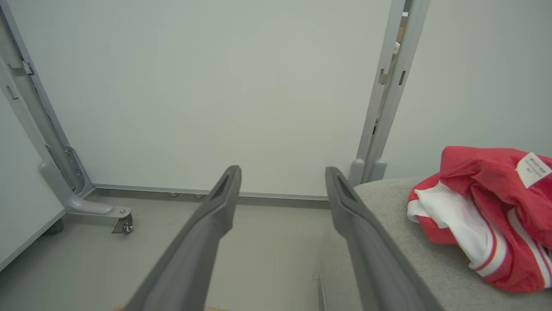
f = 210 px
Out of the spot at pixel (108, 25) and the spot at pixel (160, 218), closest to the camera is the spot at pixel (108, 25).
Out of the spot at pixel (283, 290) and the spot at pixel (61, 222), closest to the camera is the spot at pixel (283, 290).
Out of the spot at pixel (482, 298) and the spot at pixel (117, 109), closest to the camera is the spot at pixel (482, 298).
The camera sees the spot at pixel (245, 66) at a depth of 55.4 cm.
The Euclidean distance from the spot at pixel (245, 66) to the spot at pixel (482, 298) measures 60.9 cm.
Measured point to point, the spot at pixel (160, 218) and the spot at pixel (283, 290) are 51.3 cm apart.
